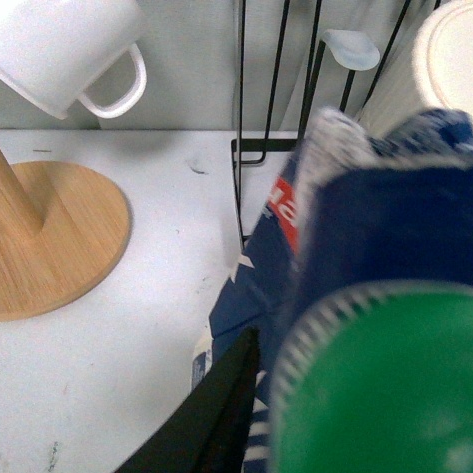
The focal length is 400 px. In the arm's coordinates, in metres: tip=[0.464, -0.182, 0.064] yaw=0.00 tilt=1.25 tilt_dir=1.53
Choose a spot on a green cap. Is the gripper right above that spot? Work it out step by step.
Green cap: pixel (439, 390)
Spot straight below the gripper: (330, 330)
Offset right in the picture ~ 0.012 m
Offset up in the picture ~ -0.025 m
Picture right, in the arm's axes = (cos(yaw), sin(yaw)) = (cos(0.00), sin(0.00)) = (1.000, 0.000)
Picture up, in the arm's axes = (-sin(yaw), cos(yaw)) = (0.000, 1.000)
Move = offset right * picture right + offset up * picture up = 0.012 * (1.000, 0.000) + (-0.025) * (0.000, 1.000) = (0.012, -0.025) m
Target = tip + move = (0.464, -0.182) + (0.012, -0.025) = (0.476, -0.207) m
Length of the move = sqrt(0.012**2 + (-0.025)**2) = 0.028 m
Lined up (within 0.02 m)? 0.028 >= 0.02, so no
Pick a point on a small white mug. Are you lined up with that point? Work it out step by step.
Small white mug: pixel (60, 44)
Spot straight below the gripper: (330, 330)
Offset right in the picture ~ -0.112 m
Offset up in the picture ~ 0.125 m
Picture right, in the arm's axes = (cos(yaw), sin(yaw)) = (cos(0.00), sin(0.00)) = (1.000, 0.000)
Picture up, in the arm's axes = (-sin(yaw), cos(yaw)) = (0.000, 1.000)
Move = offset right * picture right + offset up * picture up = -0.112 * (1.000, 0.000) + 0.125 * (0.000, 1.000) = (-0.112, 0.125) m
Target = tip + move = (0.464, -0.182) + (-0.112, 0.125) = (0.352, -0.057) m
Length of the move = sqrt((-0.112)**2 + 0.125**2) = 0.168 m
Lined up (within 0.02 m)? 0.168 >= 0.02, so no
